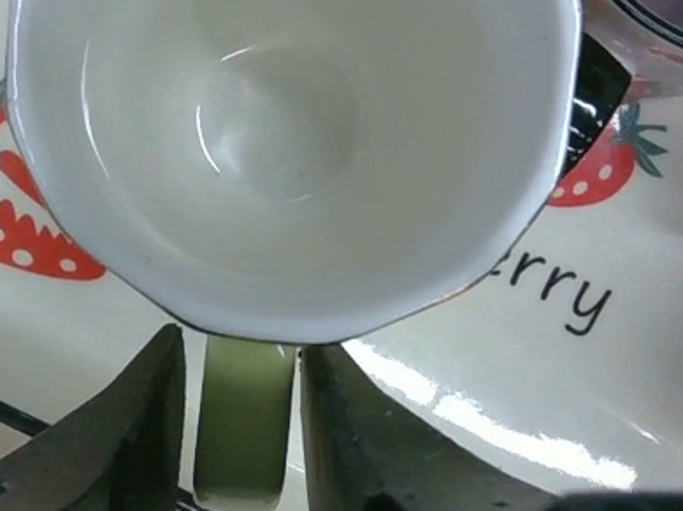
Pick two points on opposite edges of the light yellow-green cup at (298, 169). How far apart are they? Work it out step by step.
Real size ≈ 7.3 cm
Endpoints: (30, 169), (559, 169)
Apparent size = 559 − 30 = 529 px
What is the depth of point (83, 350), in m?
0.23
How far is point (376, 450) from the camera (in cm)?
8.6
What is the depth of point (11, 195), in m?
0.23
